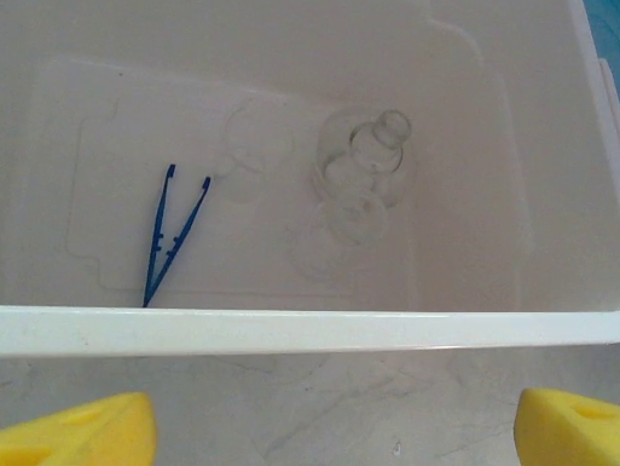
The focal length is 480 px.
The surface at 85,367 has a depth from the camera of 11.0 in.
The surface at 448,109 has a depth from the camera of 13.9 in.
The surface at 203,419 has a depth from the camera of 11.5 in.
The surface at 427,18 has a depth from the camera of 12.4 in.
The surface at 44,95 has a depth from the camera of 12.6 in.
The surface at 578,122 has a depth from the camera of 10.1 in.
